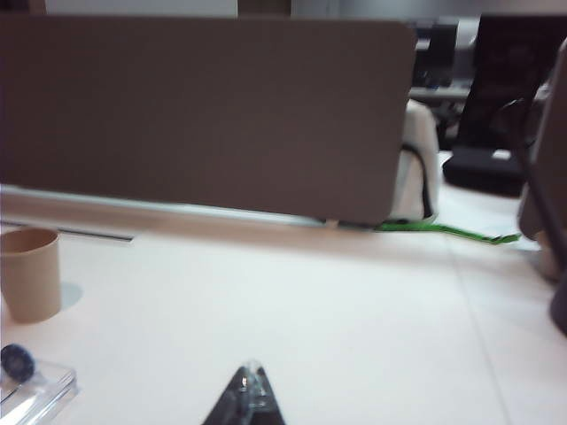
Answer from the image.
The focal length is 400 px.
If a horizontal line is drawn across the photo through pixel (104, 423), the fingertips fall above it.
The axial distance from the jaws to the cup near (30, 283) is 26.6 centimeters.
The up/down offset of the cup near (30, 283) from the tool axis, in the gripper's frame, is 21.6 centimeters down.
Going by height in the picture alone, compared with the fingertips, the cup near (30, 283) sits higher.
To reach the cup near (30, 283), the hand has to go left.
